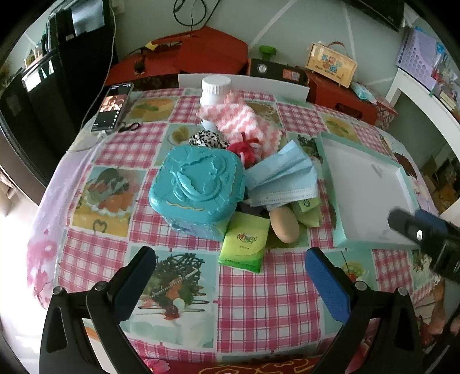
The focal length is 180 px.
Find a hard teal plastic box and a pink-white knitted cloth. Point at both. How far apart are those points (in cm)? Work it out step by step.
Hard teal plastic box: at (197, 190), depth ≈ 14.9 cm
Pink-white knitted cloth: at (233, 117), depth ≈ 26.0 cm
Difference in the image plane ≈ 12.6 cm
Depth difference = 26.0 − 14.9 = 11.1 cm
Distance = √(difference in the image plane² + depth difference²) = √(12.6² + 11.1²) = 16.8 cm
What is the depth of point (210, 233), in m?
0.185
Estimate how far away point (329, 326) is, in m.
0.152
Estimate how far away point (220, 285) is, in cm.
18.6
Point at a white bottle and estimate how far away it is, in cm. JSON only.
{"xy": [216, 86], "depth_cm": 24.2}
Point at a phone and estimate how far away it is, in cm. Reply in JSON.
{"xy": [114, 103], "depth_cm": 32.5}
